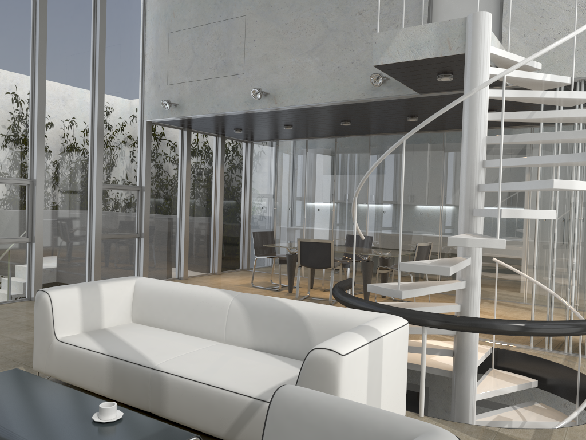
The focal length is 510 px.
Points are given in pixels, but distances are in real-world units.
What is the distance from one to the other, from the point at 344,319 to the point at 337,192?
635 cm

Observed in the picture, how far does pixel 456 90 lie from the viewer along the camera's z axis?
218 inches

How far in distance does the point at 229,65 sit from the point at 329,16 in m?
1.68

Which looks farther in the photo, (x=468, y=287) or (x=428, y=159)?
(x=428, y=159)

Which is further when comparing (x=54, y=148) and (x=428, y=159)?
(x=428, y=159)

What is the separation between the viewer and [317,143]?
9.69 metres

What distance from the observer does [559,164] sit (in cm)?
369

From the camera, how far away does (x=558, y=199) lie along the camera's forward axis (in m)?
5.03

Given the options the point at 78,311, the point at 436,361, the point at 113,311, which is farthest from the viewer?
the point at 436,361

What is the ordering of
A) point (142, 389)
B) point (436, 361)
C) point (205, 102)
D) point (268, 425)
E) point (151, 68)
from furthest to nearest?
point (151, 68)
point (205, 102)
point (436, 361)
point (142, 389)
point (268, 425)

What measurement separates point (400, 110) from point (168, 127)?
4.12 meters

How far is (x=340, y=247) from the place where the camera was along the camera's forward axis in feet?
26.5

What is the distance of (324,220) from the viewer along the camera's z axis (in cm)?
959

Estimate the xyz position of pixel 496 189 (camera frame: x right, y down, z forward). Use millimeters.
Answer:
(1570, -232, 3918)

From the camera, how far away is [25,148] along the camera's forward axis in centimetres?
672

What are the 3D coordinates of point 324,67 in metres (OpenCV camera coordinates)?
(0.40, -1.93, 6.43)

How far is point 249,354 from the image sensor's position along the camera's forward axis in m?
3.34

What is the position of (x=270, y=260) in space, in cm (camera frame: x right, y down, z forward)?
(-45, 82, 1026)

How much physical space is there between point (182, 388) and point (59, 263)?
504 centimetres

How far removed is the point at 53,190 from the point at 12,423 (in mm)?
5460

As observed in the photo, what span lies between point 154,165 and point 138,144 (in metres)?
0.46

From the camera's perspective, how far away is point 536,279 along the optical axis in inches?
204

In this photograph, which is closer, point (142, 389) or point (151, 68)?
point (142, 389)
